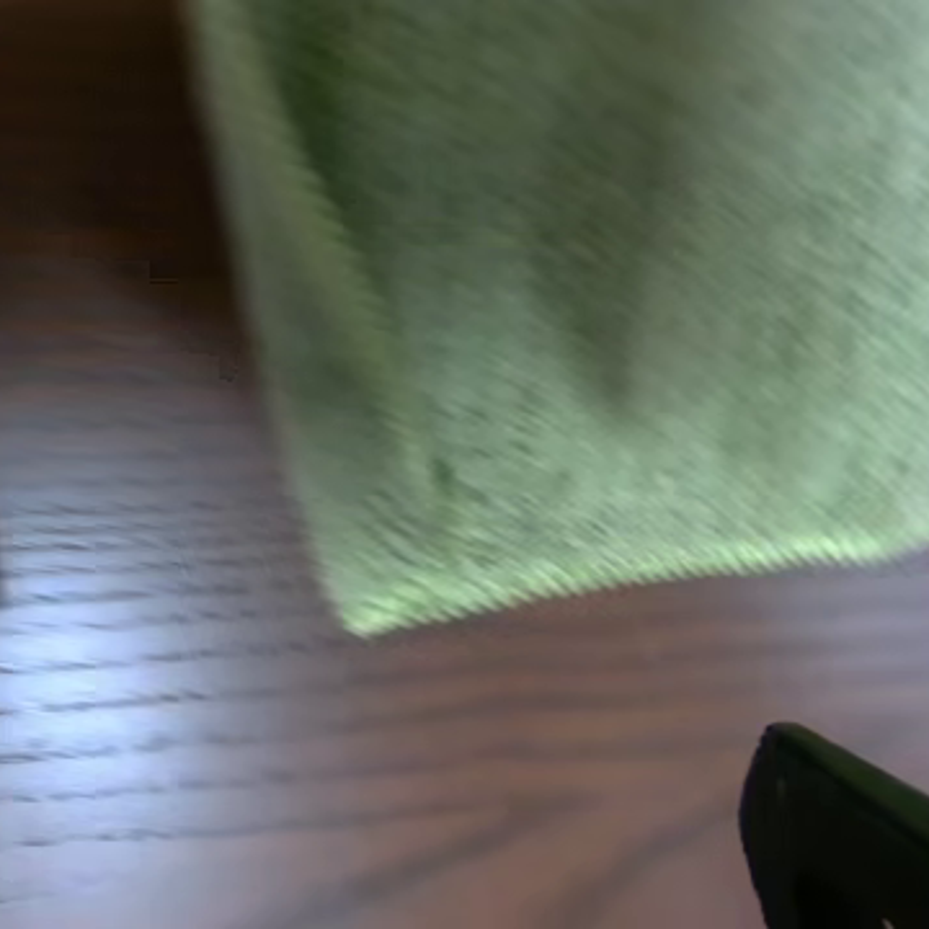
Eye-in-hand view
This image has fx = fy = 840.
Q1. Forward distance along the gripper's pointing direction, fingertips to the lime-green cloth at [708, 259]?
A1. 2.2 in in the pointing direction.

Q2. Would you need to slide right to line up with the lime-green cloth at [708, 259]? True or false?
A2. true

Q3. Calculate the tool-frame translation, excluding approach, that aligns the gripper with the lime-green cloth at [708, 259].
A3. Go 2.2 in to the right and 1.8 in up.

